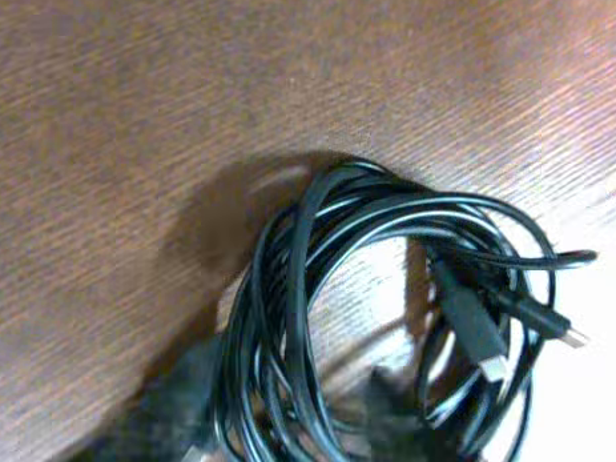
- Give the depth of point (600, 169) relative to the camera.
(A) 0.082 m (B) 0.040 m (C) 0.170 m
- (C) 0.170 m
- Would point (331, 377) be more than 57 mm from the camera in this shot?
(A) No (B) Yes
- (B) Yes
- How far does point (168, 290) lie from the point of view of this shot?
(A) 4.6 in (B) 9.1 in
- (A) 4.6 in
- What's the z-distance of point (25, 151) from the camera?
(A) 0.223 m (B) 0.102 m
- (B) 0.102 m
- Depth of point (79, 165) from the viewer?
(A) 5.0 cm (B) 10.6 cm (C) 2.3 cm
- (B) 10.6 cm
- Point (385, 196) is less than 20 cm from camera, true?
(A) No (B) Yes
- (B) Yes
